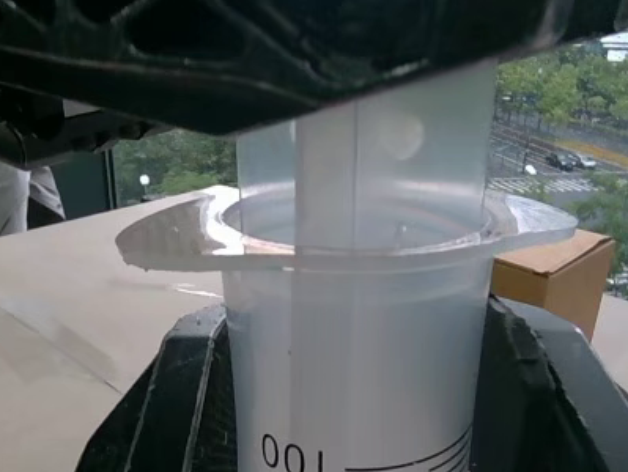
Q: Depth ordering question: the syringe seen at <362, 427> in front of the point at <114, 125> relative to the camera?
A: Yes.
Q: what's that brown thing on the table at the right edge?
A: It's a cardboard box.
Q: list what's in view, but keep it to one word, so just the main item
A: Syringe
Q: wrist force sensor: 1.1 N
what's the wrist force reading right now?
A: 1.1 N
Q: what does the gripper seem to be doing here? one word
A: Holding
